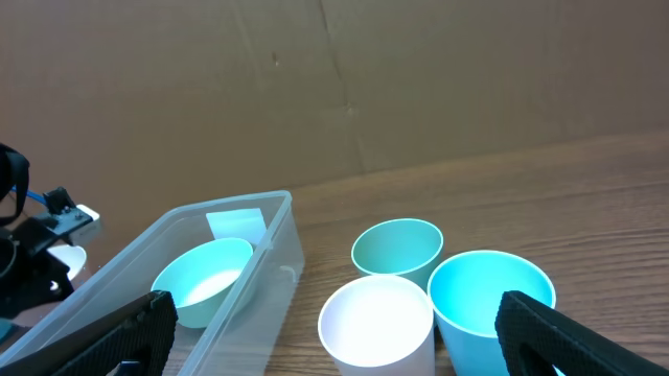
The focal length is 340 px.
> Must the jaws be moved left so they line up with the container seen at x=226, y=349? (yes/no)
Yes
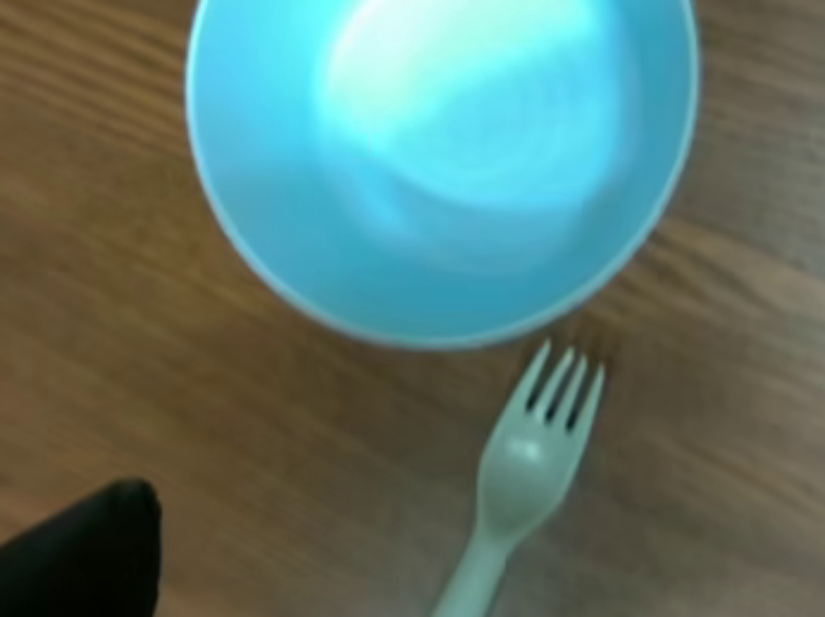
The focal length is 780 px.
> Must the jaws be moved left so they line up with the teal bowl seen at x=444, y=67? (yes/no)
Yes
